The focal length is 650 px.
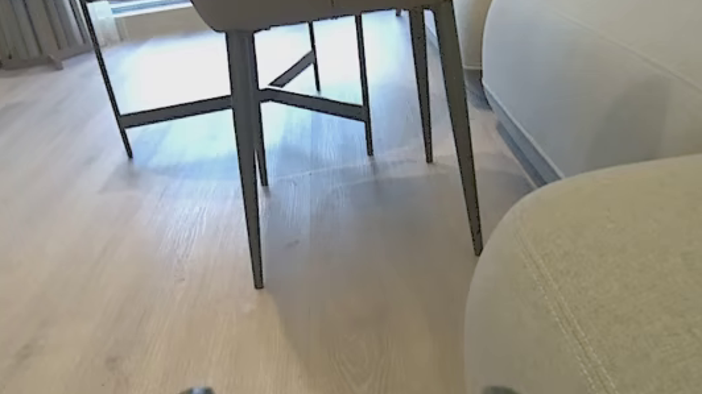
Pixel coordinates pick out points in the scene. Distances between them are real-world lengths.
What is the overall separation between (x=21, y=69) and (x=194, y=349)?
294.4 centimetres

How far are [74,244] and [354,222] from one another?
617 millimetres

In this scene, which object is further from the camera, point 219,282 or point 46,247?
point 46,247

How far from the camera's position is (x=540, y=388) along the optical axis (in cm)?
37.3

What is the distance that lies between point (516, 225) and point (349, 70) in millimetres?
1749

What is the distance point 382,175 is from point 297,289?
0.47 m

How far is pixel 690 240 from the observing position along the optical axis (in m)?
0.38

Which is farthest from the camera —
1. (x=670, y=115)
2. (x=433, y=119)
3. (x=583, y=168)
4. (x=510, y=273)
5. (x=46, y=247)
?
(x=433, y=119)

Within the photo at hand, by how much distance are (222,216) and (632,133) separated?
863 millimetres

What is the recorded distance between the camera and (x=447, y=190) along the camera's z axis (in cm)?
137.4

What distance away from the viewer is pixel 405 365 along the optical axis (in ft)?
2.84

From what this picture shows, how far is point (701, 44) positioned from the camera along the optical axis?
32.23 inches

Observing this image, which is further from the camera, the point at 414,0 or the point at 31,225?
the point at 31,225

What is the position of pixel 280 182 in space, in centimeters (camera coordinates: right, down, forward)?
(-16.5, -3.2, 155.3)

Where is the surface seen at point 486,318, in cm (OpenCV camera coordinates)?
(10.2, 9.1, 48.5)

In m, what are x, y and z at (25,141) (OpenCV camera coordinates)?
(-1.097, -0.185, 2.230)

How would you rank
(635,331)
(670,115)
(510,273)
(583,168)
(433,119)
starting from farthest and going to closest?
(433,119), (583,168), (670,115), (510,273), (635,331)

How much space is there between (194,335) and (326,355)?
234mm

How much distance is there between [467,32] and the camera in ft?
6.05

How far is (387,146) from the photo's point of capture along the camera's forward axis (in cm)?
163.7

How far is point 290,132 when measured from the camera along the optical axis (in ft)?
6.15

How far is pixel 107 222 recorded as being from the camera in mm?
1486
